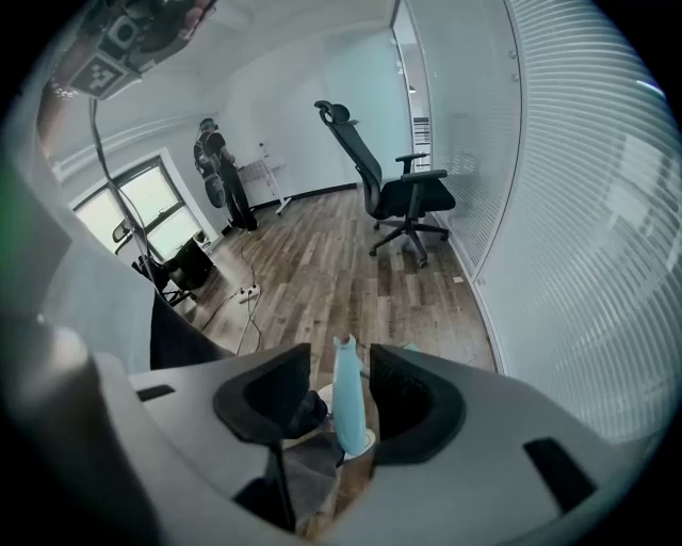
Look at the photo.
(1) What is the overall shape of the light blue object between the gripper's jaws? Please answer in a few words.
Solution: Elongated, with a tapered top
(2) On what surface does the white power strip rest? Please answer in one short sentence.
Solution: The power strip rests on the wood-look floor.
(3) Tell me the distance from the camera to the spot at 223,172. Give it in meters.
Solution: 1.82 m
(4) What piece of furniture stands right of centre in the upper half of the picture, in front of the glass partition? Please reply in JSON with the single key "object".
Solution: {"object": "office chair"}
